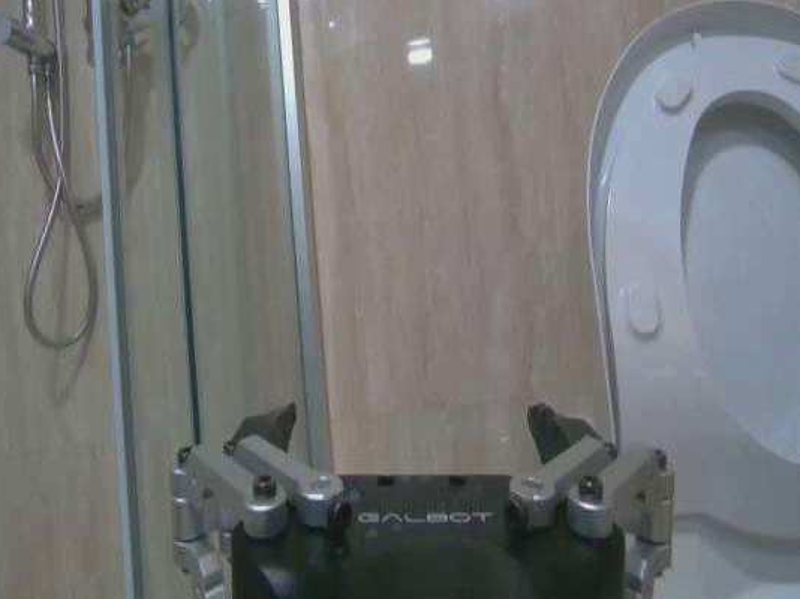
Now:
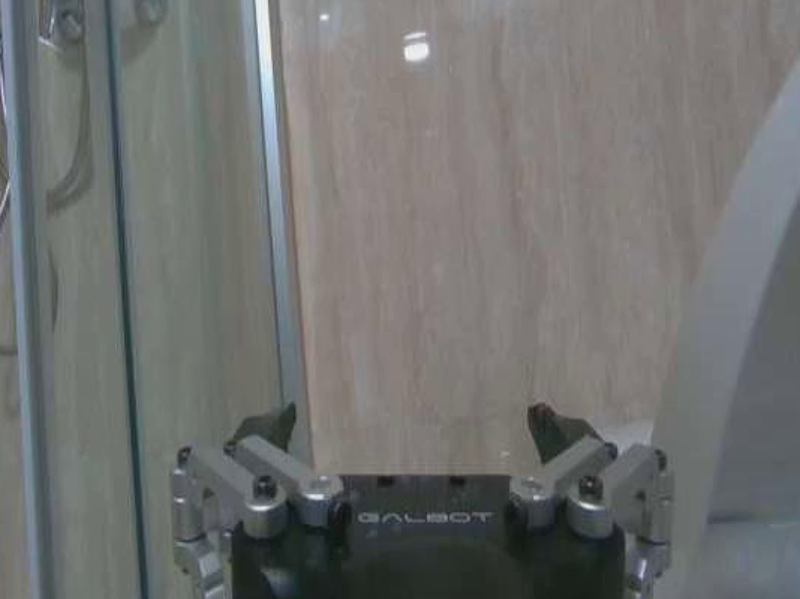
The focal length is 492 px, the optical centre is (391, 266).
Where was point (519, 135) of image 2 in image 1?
[517, 150]
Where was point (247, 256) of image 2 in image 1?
[274, 259]
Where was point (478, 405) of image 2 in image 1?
[480, 393]
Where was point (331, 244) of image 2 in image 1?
[348, 248]
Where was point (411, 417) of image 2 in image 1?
[419, 404]
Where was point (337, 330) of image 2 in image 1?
[353, 325]
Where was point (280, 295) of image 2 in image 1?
[302, 294]
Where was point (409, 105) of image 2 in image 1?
[418, 123]
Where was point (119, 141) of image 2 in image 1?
[180, 164]
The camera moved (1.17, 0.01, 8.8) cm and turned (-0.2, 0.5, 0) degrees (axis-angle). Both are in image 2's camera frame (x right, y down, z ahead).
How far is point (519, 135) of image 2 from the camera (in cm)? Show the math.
In image 1: (517, 150)
Lens distortion: small, but non-square pixels can throw off triangulation
Depth ~ 80.7 cm
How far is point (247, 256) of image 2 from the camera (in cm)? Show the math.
In image 1: (274, 259)
Lens distortion: small
Without the rotation = (274, 259) rotated by (0.2, -0.5, 0) degrees = (269, 257)
Parallax in x = 269 - 247 = 22 px
Pixels from centre = 269 - 391 = -122 px
Depth = (focal length * move right - pixels from centre * move ahead) / parallax = (492 * 1.17 - (-122) * 8.8) / 22 = (575.64 - (-1073.6)) / 22 = 1649.24 / 22 = 75.0 cm
